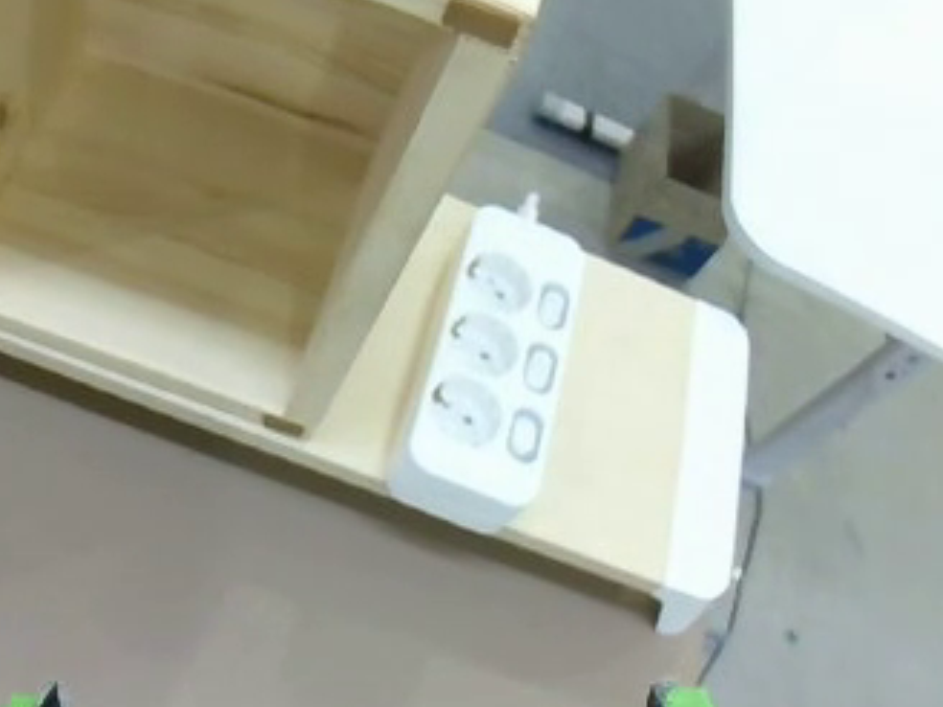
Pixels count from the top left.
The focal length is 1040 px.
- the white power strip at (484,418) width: 69 mm.
